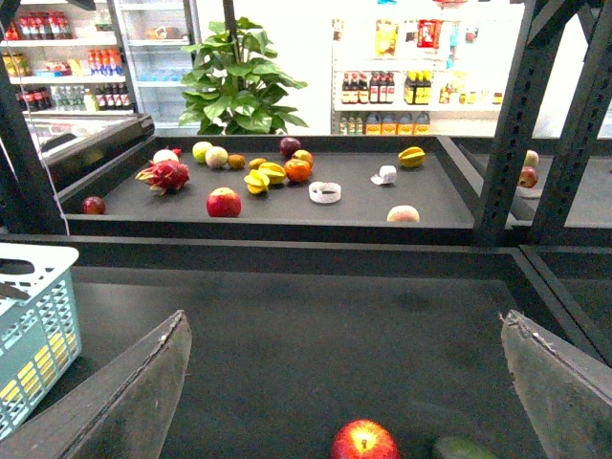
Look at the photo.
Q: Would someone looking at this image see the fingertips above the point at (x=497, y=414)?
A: Yes.
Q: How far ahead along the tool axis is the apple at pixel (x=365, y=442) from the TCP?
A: 18.3 centimeters in the pointing direction.
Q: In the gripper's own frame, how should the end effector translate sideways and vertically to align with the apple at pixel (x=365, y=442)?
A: Go 6.0 centimeters to the right and 35.9 centimeters down.
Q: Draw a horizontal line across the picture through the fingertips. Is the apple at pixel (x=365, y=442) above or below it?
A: The apple at pixel (x=365, y=442) appears below the fingertips in the picture.
